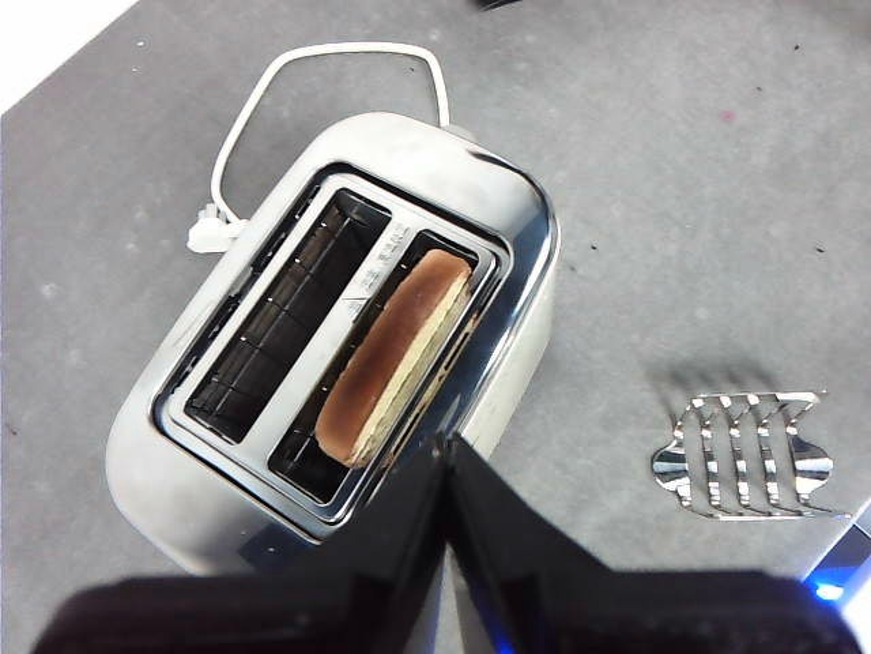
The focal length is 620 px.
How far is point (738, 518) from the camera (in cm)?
42.4
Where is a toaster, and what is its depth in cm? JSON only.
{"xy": [219, 470], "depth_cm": 29.4}
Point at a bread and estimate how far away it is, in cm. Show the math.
Position in the image: (368, 398)
Endpoints: (331, 457), (454, 256)
Span in pixels = √((454 - 331)² + (457 - 256)²) = 236 px
Physical span ≈ 10.7 cm
Depth = focal length × physical span / span in pixels = 620 × 10.7 / 236 = 28.1 cm
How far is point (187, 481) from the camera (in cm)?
29.2
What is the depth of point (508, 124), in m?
0.54
